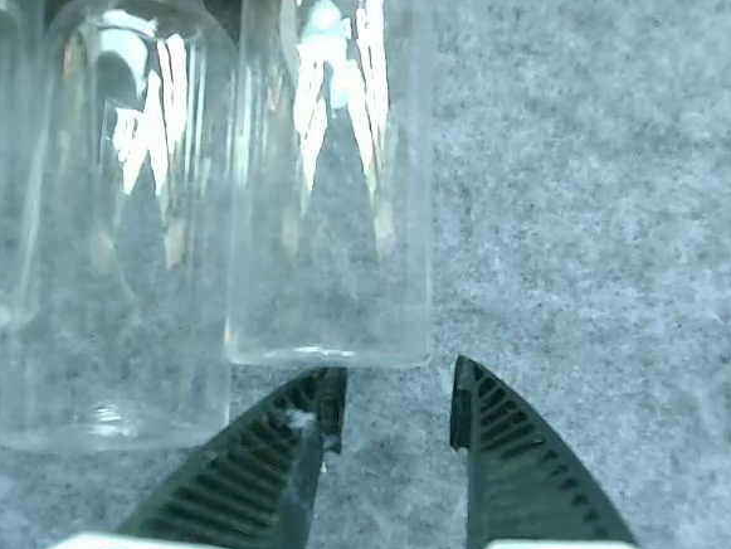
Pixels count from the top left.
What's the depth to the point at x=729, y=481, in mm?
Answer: About 129 millimetres from the camera.
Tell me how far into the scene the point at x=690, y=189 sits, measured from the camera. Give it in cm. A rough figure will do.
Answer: 14 centimetres.
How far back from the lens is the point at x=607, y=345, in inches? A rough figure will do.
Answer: That's 5 inches.
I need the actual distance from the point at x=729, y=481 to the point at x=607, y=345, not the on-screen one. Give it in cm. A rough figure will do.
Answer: They're about 4 centimetres apart.
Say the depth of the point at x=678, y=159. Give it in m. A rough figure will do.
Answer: That's 0.14 metres.
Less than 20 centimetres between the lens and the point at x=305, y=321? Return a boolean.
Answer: True
